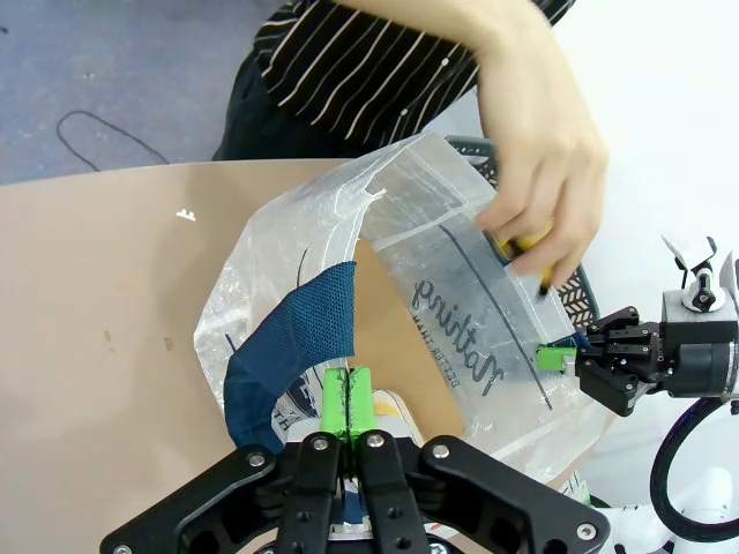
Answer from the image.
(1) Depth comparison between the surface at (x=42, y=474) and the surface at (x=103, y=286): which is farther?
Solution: surface at (x=103, y=286)
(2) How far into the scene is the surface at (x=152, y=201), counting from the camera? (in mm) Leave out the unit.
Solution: 387
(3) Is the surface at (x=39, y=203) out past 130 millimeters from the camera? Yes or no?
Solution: yes
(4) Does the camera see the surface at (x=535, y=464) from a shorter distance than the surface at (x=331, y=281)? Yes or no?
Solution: no
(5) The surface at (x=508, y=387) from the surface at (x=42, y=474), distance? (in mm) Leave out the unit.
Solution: 401
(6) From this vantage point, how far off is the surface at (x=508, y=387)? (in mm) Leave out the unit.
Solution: 316
